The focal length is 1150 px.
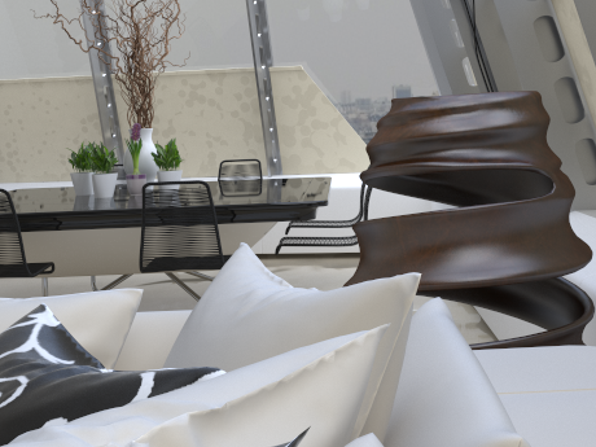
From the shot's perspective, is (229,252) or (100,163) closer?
(229,252)

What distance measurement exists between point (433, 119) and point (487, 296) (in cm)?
73

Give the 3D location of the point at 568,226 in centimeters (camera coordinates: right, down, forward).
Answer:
(70, 1, 296)

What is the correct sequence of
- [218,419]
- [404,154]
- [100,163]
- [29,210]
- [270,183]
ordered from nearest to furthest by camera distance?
[218,419] < [404,154] < [29,210] < [100,163] < [270,183]

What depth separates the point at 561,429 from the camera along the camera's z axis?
1754mm

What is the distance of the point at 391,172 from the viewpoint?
2886 millimetres

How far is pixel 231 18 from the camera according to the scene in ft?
34.0

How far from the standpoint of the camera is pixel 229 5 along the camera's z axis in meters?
10.3

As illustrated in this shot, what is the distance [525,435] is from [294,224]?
6.58 metres

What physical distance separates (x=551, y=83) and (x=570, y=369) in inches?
125

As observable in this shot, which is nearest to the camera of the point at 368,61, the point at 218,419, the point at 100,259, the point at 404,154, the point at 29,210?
the point at 218,419

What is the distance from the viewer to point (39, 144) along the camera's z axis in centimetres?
1126

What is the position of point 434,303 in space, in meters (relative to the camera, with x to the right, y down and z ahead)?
(0.23, 0.14, 1.98)

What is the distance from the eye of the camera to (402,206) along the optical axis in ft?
32.5

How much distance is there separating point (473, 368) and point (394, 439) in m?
0.13

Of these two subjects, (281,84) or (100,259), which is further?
(281,84)

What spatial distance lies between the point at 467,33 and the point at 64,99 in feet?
17.7

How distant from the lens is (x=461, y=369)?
4.77 feet

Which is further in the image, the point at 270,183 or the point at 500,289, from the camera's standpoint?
the point at 270,183

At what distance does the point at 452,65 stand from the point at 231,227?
2.46 metres

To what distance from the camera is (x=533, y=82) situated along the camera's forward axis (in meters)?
5.15

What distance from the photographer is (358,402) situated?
1188 millimetres

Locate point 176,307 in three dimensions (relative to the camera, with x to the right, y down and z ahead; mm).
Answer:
(-795, 550, 7760)
